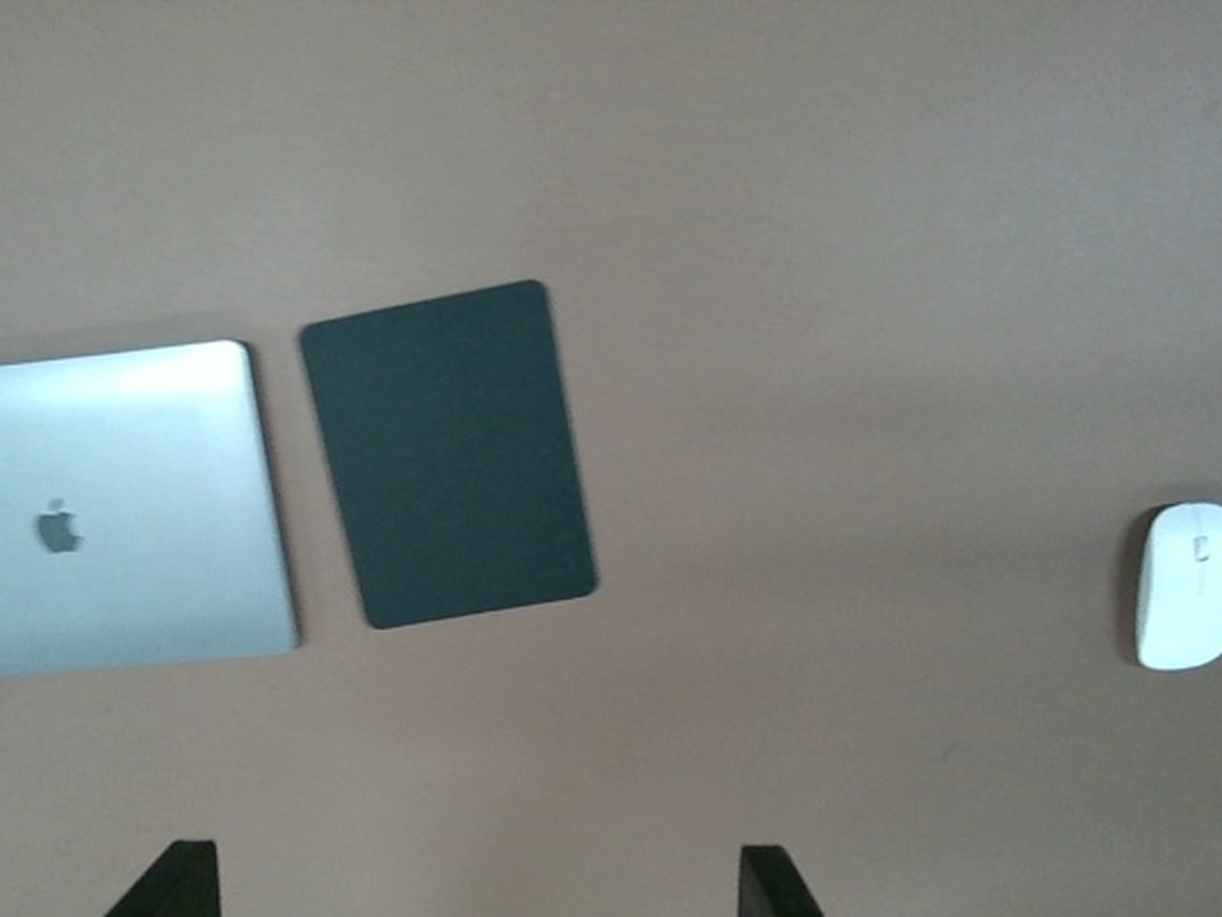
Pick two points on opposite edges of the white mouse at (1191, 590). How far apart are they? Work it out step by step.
True size ≈ 11.0 cm
Edges: (1183, 667), (1201, 502)
Apparent size = √((1201 - 1183)² + (667 - 502)²) = 166 px
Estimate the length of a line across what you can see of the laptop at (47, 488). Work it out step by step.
True size ≈ 21.2 cm
Edges: (33, 364), (68, 670)
Apparent size = √((68 - 33)² + (670 - 364)²) = 308 px
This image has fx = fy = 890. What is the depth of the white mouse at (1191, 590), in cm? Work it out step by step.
Distance from the camera = focal length · true size / apparent size = 890 · 11.0 / 166 = 59.0 cm
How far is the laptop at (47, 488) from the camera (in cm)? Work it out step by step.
Distance from the camera = focal length · true size / apparent size = 890 · 21.2 / 308 = 61.3 cm
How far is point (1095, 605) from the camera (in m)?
0.591
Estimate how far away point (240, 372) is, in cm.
56.1
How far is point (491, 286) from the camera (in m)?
0.552
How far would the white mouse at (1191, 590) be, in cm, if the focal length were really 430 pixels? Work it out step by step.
Distance from the camera = focal length · true size / apparent size = 430 · 11.0 / 166 = 28.5 cm
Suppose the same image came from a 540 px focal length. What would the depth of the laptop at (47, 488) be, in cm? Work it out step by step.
Distance from the camera = focal length · true size / apparent size = 540 · 21.2 / 308 = 37.2 cm
